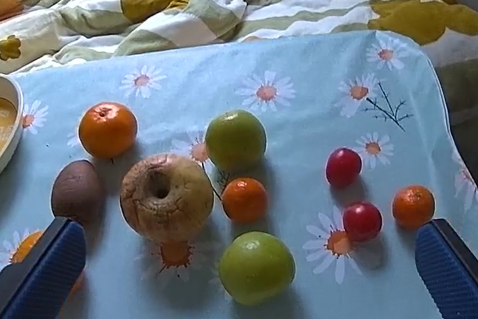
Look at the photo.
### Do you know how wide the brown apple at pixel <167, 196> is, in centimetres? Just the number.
7.3

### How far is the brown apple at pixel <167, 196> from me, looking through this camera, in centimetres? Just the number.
28.6

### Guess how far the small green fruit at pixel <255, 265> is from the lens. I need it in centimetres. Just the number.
24.8

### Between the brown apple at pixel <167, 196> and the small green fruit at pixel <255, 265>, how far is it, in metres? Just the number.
0.085

